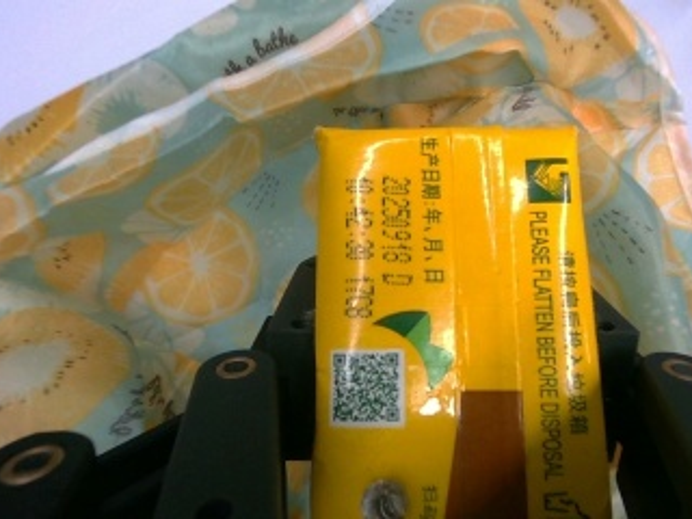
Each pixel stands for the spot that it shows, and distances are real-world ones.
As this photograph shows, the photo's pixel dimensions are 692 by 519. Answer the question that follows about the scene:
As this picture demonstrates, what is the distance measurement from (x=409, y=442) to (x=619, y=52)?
0.528 feet

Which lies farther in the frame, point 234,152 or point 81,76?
point 81,76

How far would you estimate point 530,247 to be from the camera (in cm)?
7.1

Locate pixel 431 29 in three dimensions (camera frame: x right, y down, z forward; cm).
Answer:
(2.6, -6.9, 13.8)

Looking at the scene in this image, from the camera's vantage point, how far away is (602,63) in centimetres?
16.3

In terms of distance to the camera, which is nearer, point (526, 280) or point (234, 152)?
point (526, 280)

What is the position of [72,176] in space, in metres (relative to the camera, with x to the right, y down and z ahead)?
(-0.076, -0.023, 0.138)

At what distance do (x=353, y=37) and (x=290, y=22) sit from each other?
2.1cm

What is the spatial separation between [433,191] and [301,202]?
126 mm

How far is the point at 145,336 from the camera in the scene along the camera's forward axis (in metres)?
0.186

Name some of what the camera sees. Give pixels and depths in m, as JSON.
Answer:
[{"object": "yellow rectangular drink carton", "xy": [461, 325], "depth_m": 0.068}]

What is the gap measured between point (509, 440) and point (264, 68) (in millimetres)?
122

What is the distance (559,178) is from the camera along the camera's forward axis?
0.241 feet

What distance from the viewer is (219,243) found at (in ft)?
0.640

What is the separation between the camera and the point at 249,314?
0.191 m

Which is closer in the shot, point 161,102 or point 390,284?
point 390,284

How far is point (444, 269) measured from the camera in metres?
0.071

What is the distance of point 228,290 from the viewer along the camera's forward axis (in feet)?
0.632
